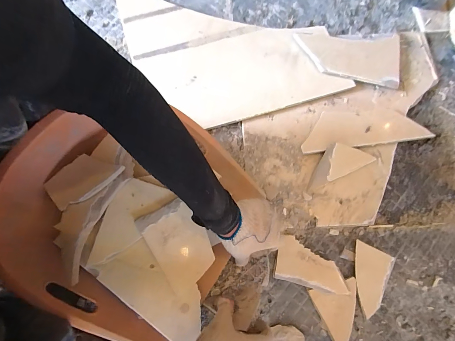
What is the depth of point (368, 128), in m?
0.582
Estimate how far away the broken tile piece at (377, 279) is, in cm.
51.8
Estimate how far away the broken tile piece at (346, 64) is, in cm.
61.5
